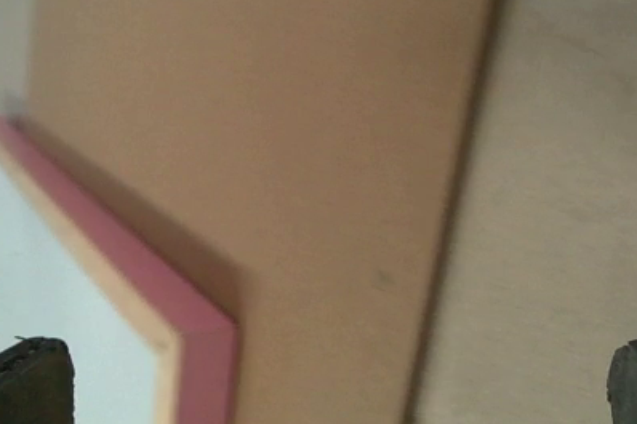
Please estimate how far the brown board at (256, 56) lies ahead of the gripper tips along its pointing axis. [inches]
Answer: The brown board at (256, 56): 5.1 in.
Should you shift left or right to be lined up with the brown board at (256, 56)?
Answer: That's left.
